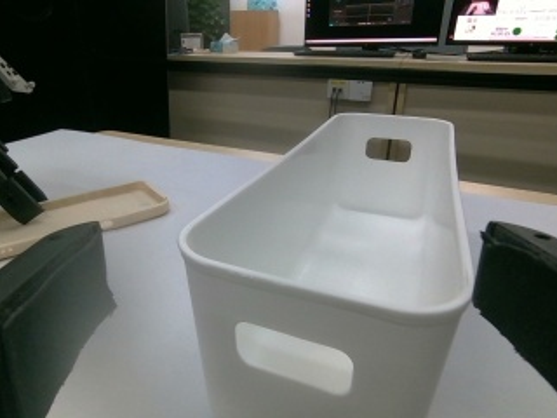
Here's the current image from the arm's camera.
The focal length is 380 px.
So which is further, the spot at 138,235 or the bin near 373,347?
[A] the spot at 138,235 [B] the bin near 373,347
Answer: [A]
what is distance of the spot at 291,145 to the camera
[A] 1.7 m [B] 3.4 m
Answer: [A]
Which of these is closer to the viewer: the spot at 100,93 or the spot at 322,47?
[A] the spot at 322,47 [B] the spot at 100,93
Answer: [B]
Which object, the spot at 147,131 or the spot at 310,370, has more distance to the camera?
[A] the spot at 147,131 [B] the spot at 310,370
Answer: [A]
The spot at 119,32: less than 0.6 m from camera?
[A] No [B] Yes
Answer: [A]
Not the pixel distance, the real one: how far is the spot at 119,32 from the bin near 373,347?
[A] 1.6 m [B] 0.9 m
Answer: [A]
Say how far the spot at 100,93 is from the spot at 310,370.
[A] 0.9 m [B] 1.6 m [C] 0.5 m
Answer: [B]
